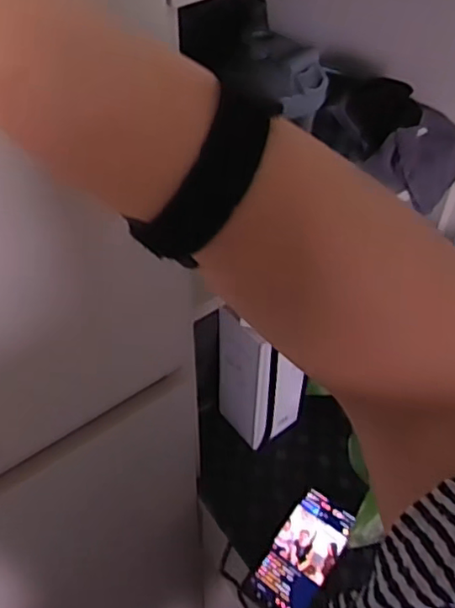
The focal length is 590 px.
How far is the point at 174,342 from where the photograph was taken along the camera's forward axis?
2.017ft

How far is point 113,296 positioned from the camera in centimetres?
54.7

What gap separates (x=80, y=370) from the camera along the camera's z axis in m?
0.567

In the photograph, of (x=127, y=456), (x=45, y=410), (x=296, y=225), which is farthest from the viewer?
(x=127, y=456)

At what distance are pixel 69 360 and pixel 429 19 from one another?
0.595 metres

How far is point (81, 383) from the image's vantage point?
1.878 ft

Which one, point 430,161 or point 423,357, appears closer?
point 423,357

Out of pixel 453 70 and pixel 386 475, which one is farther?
pixel 453 70

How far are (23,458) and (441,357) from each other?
17.56 inches

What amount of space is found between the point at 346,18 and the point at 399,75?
4.34 inches

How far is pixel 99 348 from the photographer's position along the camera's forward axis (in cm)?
56.9

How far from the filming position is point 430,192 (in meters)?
0.779

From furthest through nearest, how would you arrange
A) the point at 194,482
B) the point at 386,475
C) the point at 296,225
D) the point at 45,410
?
the point at 194,482 → the point at 45,410 → the point at 386,475 → the point at 296,225

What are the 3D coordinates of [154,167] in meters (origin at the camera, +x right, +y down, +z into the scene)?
(-0.025, -0.047, 0.199)

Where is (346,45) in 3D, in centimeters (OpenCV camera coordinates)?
(16.9, -36.5, 81.4)

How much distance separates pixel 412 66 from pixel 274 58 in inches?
11.65

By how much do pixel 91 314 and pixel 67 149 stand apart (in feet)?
1.189

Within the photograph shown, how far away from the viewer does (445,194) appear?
2.725ft

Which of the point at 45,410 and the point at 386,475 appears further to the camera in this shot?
the point at 45,410

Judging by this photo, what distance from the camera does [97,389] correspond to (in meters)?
0.592

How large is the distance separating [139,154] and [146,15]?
0.579 feet

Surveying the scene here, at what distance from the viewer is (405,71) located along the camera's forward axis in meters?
0.774

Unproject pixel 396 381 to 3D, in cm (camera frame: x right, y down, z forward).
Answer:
(6.7, 3.0, 24.3)
